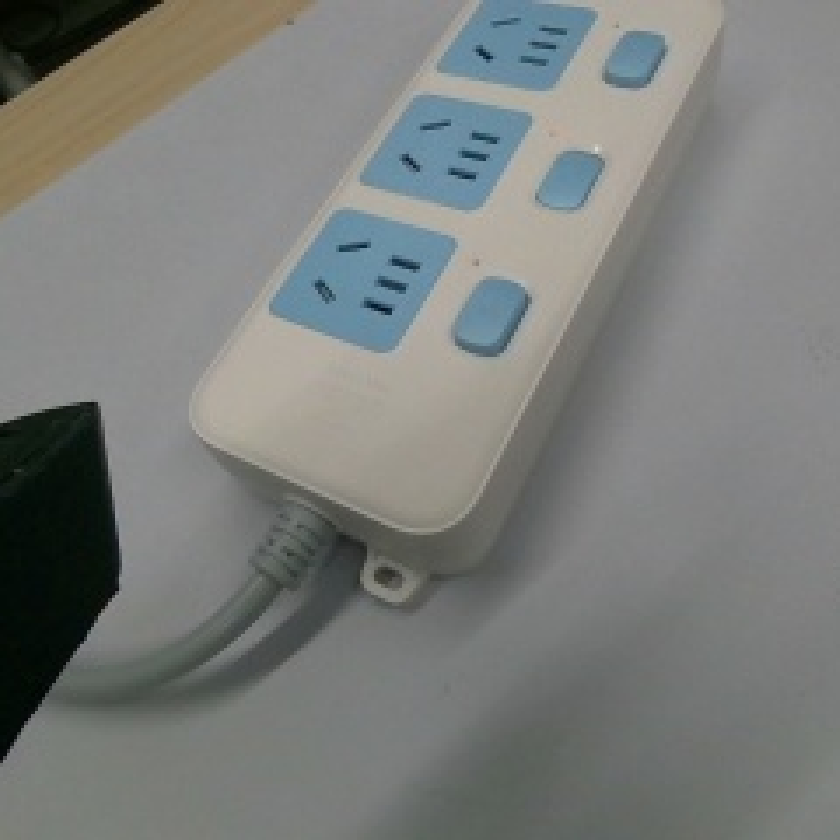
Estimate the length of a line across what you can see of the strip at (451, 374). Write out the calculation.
Actual size ≈ 7.4 cm
Opposite edges: (267, 286), (551, 422)
Size in pixels = sqrt((551 - 267)^2 + (422 - 286)^2) = 315 px
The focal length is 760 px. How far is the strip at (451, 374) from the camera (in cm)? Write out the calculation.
Distance = focal length * actual size / size in pixels = 760 * 7.4 / 315 = 17.9 cm
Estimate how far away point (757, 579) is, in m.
0.156
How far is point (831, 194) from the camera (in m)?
0.198
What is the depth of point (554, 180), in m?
0.179
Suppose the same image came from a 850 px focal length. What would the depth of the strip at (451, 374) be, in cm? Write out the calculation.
Distance = focal length * actual size / size in pixels = 850 * 7.4 / 315 = 20.0 cm
